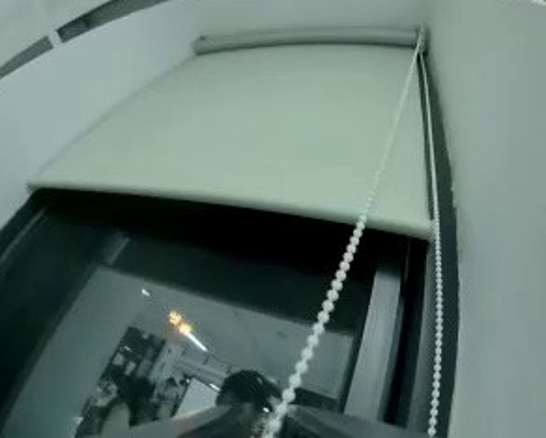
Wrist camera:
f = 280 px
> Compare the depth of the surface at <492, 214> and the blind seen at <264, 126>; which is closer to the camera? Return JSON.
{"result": "surface at <492, 214>"}
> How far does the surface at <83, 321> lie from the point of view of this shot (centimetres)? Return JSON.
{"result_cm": 33.0}
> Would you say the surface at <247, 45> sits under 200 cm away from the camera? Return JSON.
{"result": true}
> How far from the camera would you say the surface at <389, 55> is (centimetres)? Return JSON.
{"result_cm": 65.1}
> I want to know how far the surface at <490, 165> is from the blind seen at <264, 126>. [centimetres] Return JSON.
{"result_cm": 32.9}
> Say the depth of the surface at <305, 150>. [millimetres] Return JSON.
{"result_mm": 394}
